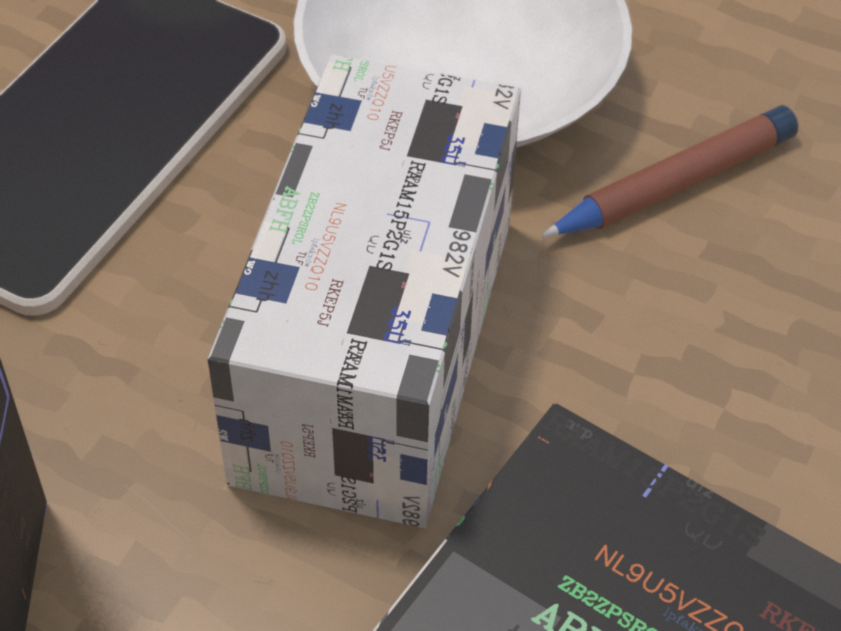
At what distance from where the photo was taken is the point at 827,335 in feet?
1.788

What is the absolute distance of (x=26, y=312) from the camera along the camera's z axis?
0.543m

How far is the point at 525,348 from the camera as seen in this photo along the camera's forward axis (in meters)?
0.540

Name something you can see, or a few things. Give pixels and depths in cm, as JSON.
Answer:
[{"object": "bowl", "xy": [483, 46], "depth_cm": 62.3}]

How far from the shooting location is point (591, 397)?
0.528 m

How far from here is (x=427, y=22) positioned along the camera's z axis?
2.068 feet

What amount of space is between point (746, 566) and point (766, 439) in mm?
59

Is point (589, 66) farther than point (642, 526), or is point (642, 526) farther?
point (589, 66)

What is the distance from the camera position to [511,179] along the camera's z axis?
1.791ft

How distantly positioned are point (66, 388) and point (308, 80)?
16.0 centimetres

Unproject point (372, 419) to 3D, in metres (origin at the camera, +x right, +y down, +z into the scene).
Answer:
(-0.013, 0.029, 0.457)

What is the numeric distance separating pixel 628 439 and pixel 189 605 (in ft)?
0.482

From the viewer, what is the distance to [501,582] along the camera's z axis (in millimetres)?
469

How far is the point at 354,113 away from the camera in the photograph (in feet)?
1.676

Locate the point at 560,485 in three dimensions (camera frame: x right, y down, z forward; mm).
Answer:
(42, 51, 489)

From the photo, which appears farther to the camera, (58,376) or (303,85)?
(303,85)

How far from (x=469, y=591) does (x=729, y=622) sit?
7.4 cm

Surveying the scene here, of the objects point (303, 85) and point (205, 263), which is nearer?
point (205, 263)
